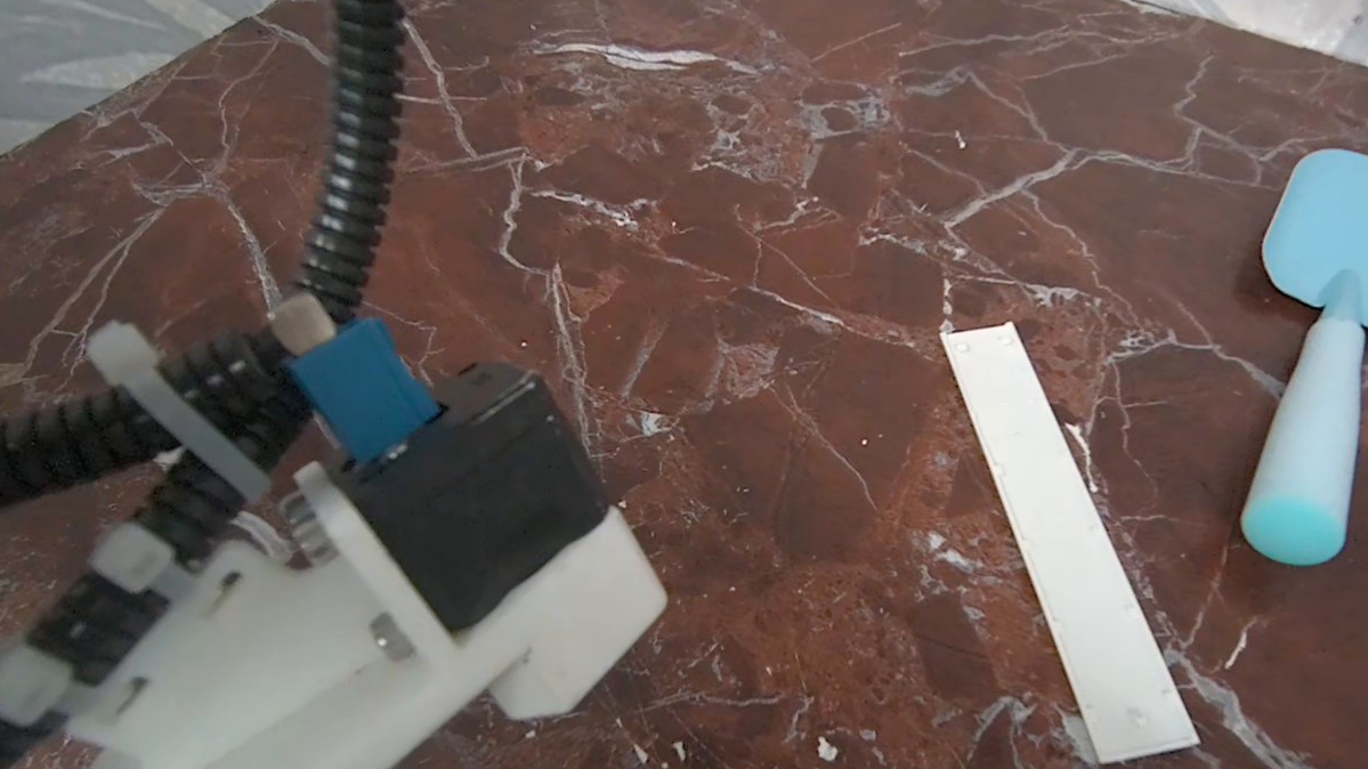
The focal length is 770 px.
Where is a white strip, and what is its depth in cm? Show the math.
Pixel: (1071, 543)
Endpoints: (966, 331), (1150, 753)
Apparent size = √((1150 - 966)² + (753 - 331)²) = 460 px
Actual size ≈ 14.8 cm
Distance = focal length · actual size / apparent size = 770 · 14.8 / 460 = 24.8 cm
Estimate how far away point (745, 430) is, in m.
0.281
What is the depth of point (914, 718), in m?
0.225
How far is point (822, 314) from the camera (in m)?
0.310
